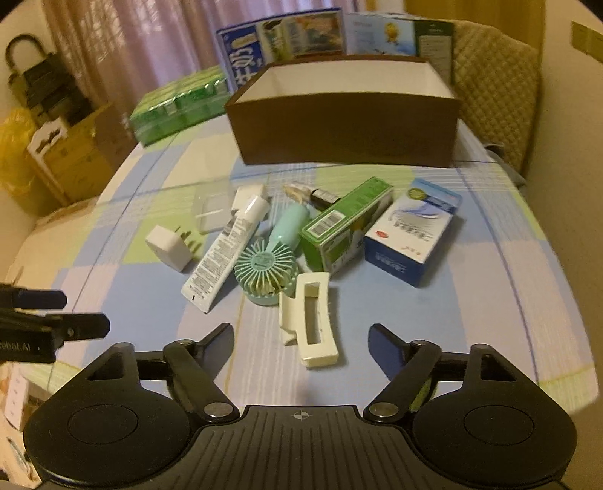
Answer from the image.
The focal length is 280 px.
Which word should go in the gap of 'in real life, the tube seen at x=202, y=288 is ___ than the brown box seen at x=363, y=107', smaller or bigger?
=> Smaller
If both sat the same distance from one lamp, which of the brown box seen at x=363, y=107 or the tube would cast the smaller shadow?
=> The tube
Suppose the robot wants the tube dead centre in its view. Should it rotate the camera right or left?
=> Left
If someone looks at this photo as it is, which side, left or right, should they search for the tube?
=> Left
